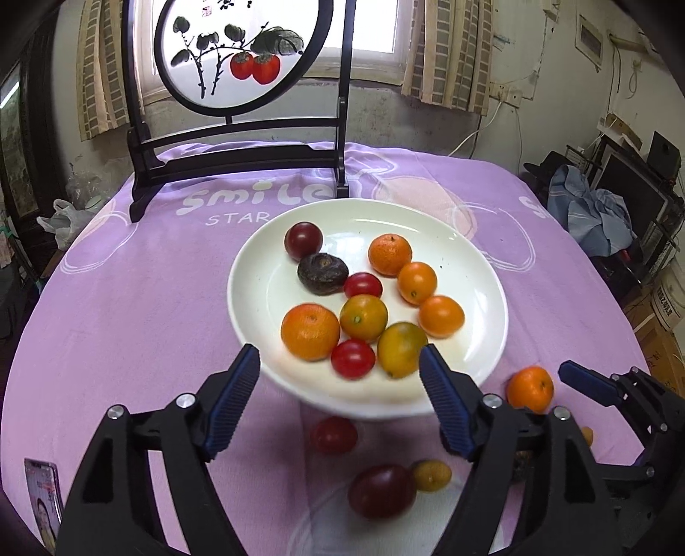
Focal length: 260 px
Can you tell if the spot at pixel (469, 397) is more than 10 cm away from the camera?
No.
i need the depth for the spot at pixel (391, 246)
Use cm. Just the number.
24.7
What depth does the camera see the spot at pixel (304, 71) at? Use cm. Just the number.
24.9
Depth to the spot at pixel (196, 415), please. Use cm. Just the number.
6.6
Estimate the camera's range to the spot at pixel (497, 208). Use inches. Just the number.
14.9
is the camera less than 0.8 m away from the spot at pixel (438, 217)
Yes.
